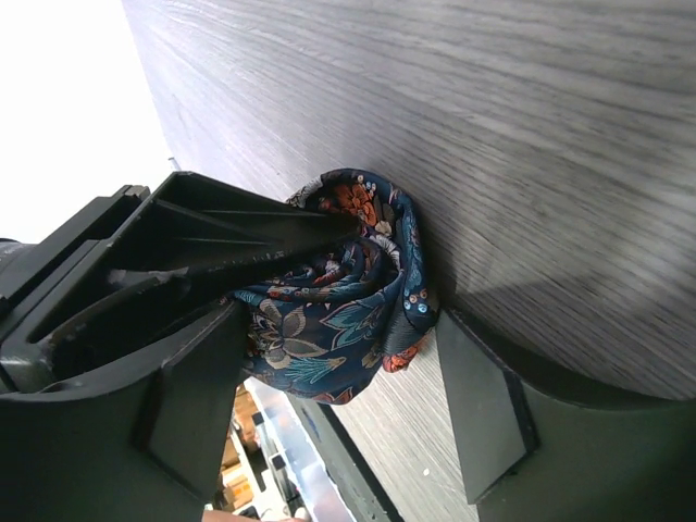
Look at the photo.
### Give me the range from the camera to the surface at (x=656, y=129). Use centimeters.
7.3

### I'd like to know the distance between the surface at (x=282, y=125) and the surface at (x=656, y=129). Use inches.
7.3

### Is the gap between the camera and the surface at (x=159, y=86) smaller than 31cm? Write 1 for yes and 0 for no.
0

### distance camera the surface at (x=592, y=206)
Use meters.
0.089

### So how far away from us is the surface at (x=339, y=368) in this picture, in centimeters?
14.9

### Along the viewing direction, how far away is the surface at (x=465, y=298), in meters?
0.139

